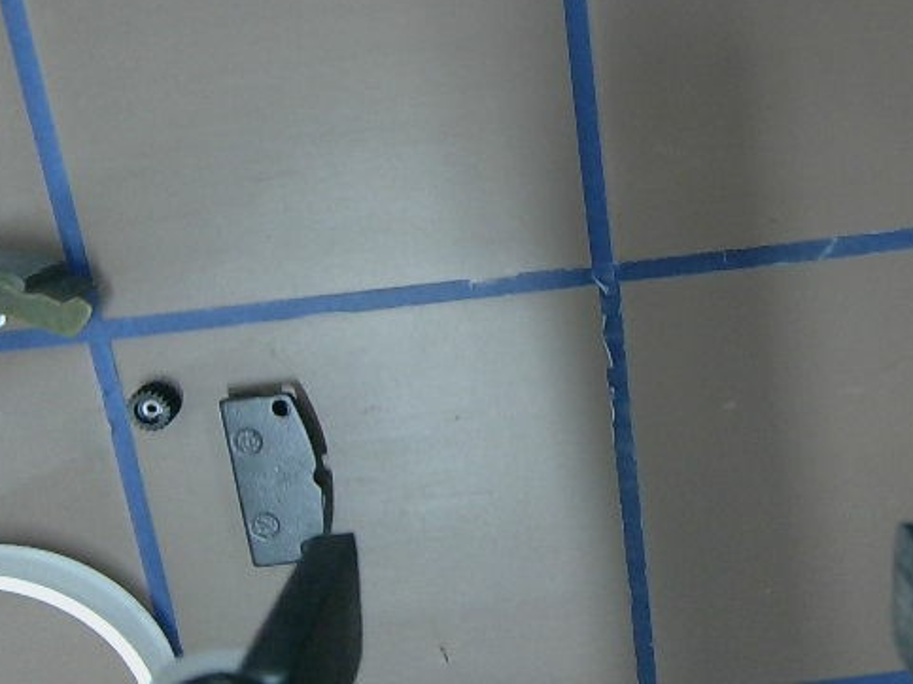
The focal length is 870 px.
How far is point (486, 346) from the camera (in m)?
0.422
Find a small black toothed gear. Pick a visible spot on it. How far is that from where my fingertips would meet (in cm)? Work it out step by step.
Where the fingertips would meet: pixel (619, 547), depth ≈ 16.0 cm
Small black toothed gear: pixel (157, 401), depth ≈ 41.2 cm
Forward = object depth − fingertip depth = 41.2 − 16.0 = 25.2 cm
Right of the fingertips ≈ -19.9 cm
Down from the fingertips ≈ 2.3 cm
Total distance = √(forward² + right² + down²) = √(25.2² + (-19.9)² + 2.3²) = 32.2 cm
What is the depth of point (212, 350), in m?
0.419
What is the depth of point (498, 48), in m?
0.391
